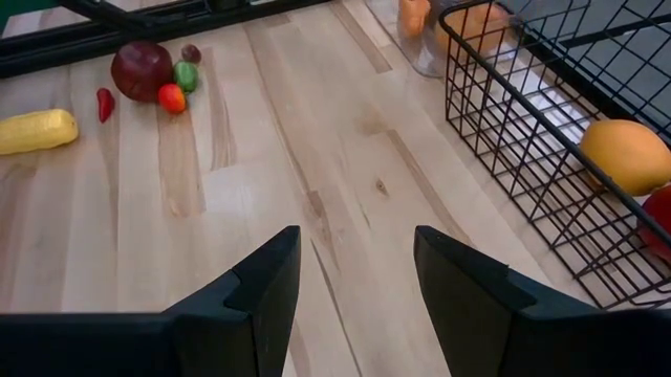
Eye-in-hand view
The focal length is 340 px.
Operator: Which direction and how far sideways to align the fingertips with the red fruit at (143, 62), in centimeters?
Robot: left by 23.7 centimeters
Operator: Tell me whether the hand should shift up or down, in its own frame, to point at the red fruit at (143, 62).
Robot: up
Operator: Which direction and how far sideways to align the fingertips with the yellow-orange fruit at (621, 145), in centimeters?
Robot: right by 24.1 centimeters
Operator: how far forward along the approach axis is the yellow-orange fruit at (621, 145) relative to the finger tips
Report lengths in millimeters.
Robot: roughly 192 millimeters
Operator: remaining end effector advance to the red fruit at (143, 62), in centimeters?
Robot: roughly 32.9 centimeters
